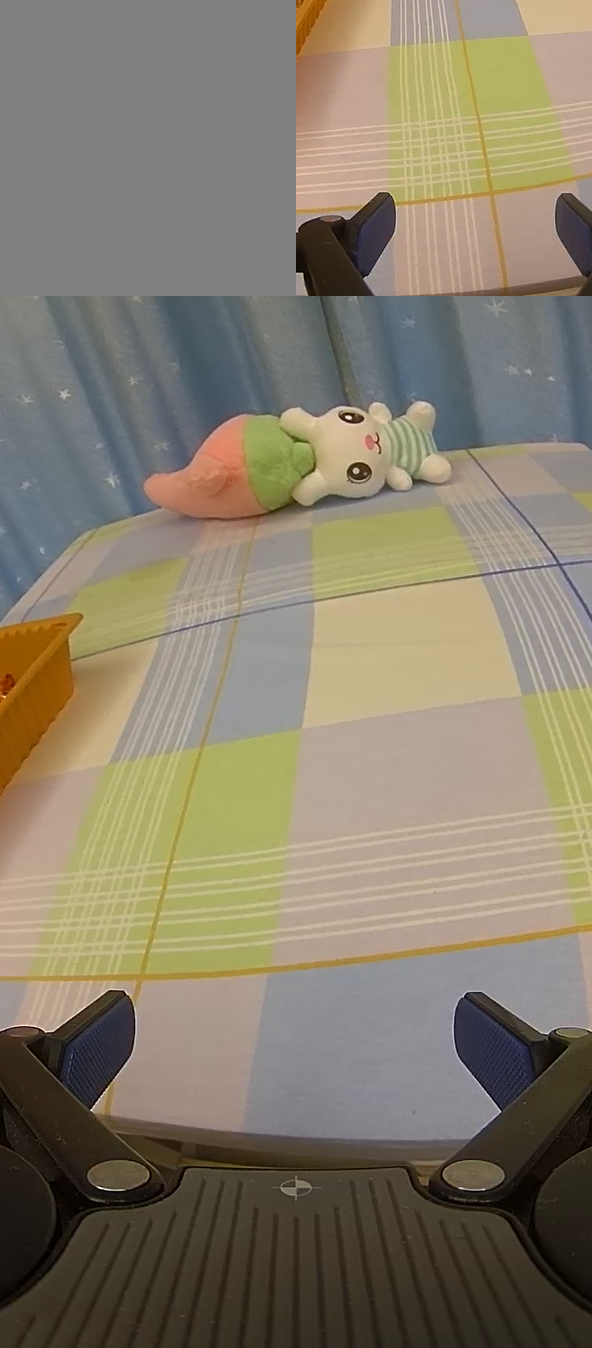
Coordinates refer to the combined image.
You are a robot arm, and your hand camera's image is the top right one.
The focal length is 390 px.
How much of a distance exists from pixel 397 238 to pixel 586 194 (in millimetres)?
152

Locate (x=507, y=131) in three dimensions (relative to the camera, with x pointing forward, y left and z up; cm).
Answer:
(33.7, -5.5, 1.4)

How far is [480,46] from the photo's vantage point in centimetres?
39.5

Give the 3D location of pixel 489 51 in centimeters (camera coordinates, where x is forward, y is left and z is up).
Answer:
(39.1, -4.5, 9.8)

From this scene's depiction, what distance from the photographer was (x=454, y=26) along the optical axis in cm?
41.1

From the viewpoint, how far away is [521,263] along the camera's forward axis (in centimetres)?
27.5

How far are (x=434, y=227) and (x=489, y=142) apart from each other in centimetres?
8.9

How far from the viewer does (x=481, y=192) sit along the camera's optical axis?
0.31 metres

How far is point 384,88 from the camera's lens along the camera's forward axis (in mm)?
363

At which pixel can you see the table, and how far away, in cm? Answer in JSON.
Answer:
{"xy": [538, 87], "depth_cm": 36.5}

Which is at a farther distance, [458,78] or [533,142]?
[458,78]

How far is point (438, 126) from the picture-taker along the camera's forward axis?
340 mm

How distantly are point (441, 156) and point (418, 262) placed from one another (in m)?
0.09

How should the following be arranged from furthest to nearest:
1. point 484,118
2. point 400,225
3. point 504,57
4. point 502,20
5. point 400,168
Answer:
1. point 502,20
2. point 504,57
3. point 484,118
4. point 400,168
5. point 400,225

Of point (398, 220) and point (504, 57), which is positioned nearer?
point (398, 220)

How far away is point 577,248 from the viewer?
11.4 centimetres

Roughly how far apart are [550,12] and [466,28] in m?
0.11

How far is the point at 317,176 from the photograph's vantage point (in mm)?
312
